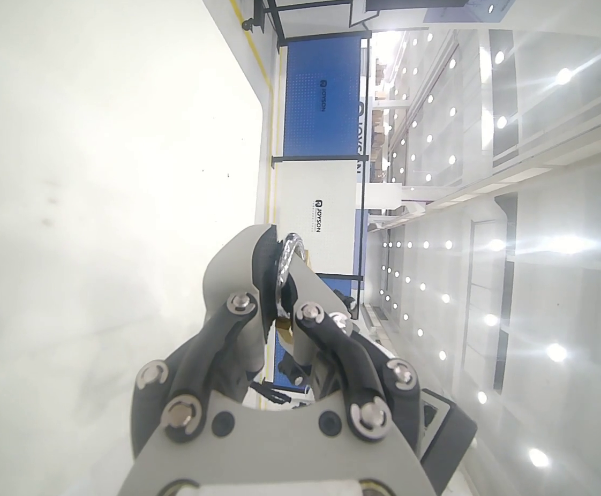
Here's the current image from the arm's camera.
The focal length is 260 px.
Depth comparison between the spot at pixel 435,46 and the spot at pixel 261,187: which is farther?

spot at pixel 435,46

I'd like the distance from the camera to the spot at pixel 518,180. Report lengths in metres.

3.60

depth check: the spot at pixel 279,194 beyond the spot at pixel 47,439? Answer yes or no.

yes

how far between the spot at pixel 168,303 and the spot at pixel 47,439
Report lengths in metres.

0.19

